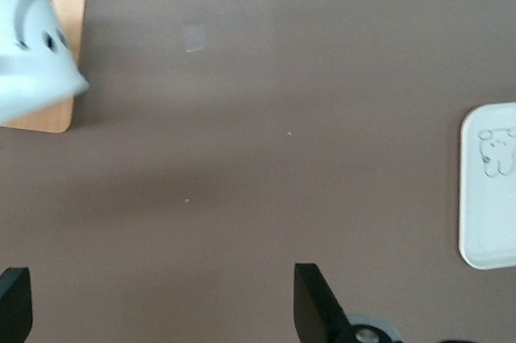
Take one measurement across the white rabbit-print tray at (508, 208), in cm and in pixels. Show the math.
Real size ≈ 22.0 cm
Edge pixels: (509, 104), (509, 266)
Size in pixels = 266 - 104 = 162 px
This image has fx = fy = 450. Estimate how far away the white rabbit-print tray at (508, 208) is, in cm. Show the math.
Distance from the camera = focal length * real size / size in pixels = 450 * 22.0 / 162 = 61.1 cm
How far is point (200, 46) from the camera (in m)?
0.512
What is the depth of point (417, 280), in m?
0.581
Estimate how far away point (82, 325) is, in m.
0.537
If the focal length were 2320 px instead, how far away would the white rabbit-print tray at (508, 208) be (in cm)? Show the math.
Distance from the camera = focal length * real size / size in pixels = 2320 * 22.0 / 162 = 315.1 cm
